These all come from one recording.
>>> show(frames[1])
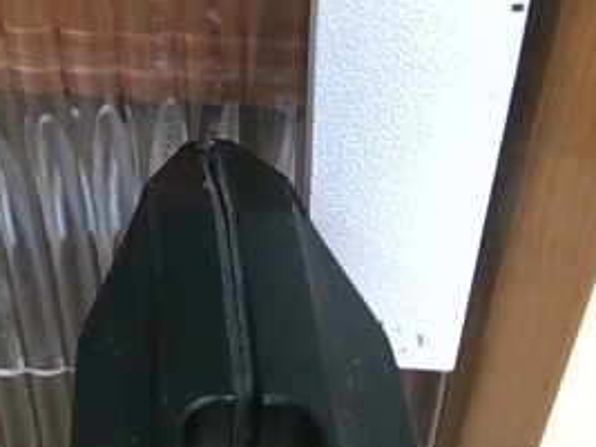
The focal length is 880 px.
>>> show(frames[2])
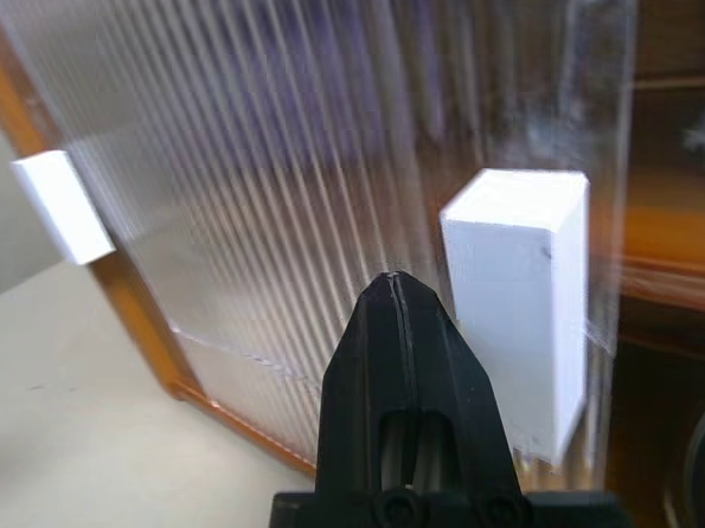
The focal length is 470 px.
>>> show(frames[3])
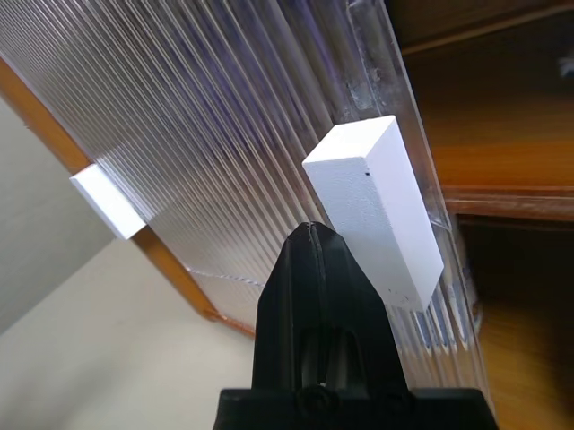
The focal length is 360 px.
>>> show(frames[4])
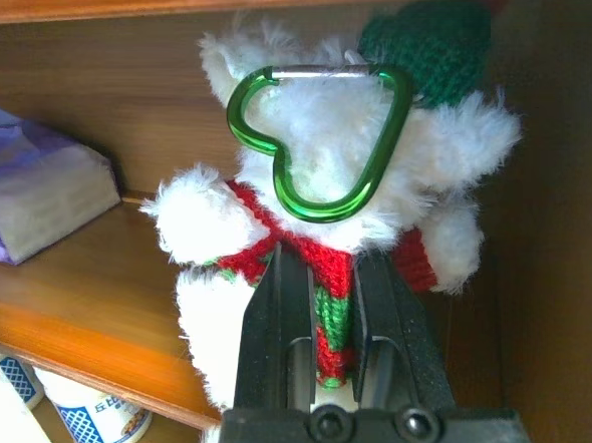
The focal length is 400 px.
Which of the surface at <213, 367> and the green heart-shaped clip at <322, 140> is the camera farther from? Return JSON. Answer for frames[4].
{"answer": "surface at <213, 367>"}

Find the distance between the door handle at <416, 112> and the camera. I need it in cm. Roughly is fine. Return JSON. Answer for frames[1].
{"answer_cm": 9}

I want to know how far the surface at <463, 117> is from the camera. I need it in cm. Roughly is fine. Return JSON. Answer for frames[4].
{"answer_cm": 9}

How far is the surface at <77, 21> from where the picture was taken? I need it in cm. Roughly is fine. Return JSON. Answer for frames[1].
{"answer_cm": 10}

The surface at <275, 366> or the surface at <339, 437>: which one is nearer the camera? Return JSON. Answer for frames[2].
{"answer": "surface at <339, 437>"}

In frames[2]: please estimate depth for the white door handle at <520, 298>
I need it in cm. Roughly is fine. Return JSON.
{"answer_cm": 8}

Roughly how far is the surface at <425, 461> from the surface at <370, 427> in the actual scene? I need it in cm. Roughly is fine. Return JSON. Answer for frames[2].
{"answer_cm": 1}

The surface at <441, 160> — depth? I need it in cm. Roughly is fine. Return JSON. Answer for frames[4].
{"answer_cm": 9}

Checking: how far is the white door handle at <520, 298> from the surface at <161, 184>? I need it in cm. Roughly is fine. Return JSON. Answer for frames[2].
{"answer_cm": 15}

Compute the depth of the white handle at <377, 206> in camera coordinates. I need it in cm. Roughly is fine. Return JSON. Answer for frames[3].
{"answer_cm": 8}

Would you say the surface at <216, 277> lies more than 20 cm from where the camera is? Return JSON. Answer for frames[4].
{"answer": false}

